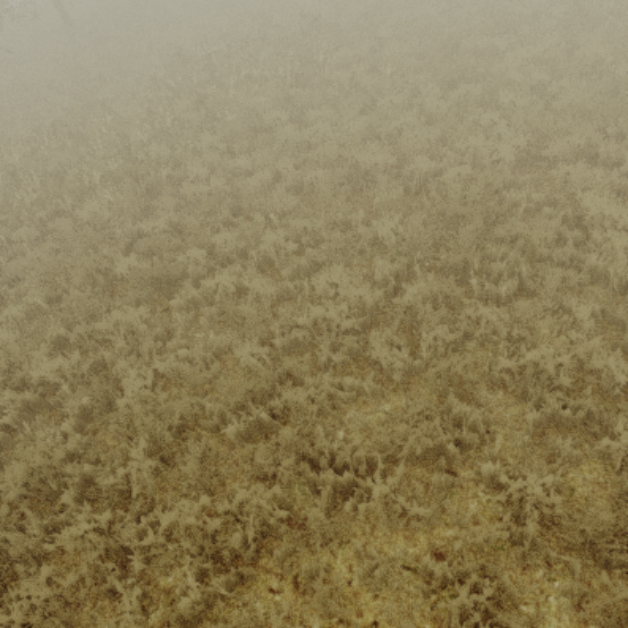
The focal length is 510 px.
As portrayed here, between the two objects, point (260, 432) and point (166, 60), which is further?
point (166, 60)

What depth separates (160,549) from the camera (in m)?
4.34

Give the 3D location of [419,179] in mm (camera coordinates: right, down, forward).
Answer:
(1715, -2168, 8289)

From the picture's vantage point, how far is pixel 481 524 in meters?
4.34

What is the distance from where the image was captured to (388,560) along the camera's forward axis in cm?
426

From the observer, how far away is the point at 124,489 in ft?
16.5

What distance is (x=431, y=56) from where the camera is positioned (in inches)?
452

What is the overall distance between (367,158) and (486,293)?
3.33 metres

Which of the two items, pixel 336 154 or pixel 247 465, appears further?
pixel 336 154

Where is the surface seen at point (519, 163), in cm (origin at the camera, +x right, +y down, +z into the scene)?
(333, -242, 831)

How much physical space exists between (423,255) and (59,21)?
25.4 meters

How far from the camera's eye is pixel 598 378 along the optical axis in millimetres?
5179

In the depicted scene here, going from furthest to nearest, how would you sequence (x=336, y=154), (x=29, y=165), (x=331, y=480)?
(x=29, y=165), (x=336, y=154), (x=331, y=480)

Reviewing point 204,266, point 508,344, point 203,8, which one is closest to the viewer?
point 508,344

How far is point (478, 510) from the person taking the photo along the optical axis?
4.01 m

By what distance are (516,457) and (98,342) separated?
18.2ft

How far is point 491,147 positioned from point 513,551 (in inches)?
245

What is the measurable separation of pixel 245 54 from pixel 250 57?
1.92 ft

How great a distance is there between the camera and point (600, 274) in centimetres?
604

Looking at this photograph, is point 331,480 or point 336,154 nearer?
point 331,480

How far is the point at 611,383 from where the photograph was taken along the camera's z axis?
4991mm

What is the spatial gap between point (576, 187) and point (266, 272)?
4387 mm

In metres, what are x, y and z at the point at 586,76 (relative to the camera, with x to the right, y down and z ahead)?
(5.17, -4.50, 9.80)
